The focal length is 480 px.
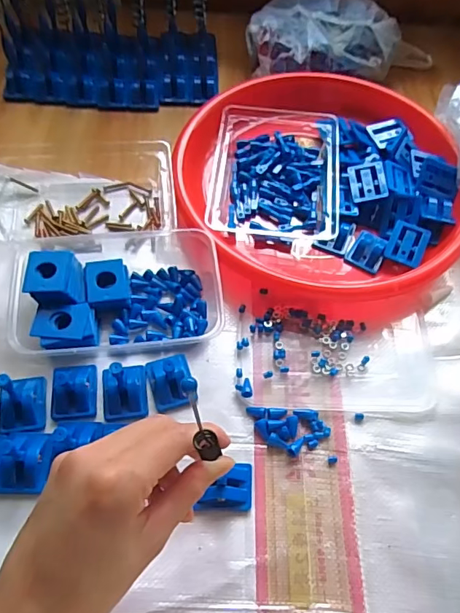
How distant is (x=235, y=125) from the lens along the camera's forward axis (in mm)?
537

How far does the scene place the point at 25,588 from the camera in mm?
211

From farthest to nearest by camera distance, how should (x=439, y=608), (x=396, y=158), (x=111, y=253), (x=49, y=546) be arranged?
(x=396, y=158)
(x=111, y=253)
(x=439, y=608)
(x=49, y=546)

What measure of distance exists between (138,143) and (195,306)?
0.229 m

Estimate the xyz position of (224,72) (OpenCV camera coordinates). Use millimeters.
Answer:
(-5, -292, 643)

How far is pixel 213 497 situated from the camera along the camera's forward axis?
0.332m

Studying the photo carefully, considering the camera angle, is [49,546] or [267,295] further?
[267,295]

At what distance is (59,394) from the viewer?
38.1cm

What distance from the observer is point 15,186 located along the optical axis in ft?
1.671

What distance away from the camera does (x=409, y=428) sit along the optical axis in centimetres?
37.8

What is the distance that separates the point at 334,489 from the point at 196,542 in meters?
0.110

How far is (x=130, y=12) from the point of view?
626 mm

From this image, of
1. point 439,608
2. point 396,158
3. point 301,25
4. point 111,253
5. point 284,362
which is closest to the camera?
point 439,608

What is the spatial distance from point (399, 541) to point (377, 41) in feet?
1.861

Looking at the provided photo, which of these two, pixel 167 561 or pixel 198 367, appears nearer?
pixel 167 561

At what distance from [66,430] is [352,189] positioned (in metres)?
0.350

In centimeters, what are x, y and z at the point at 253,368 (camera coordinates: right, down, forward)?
(2.0, 5.4, 40.6)

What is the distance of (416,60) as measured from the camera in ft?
2.141

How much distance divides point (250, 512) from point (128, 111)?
1.535 feet

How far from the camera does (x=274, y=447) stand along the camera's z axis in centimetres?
36.6

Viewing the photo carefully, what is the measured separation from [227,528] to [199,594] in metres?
0.046

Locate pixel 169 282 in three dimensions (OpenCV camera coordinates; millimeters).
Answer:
(-54, -20, 447)

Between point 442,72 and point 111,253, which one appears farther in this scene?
point 442,72
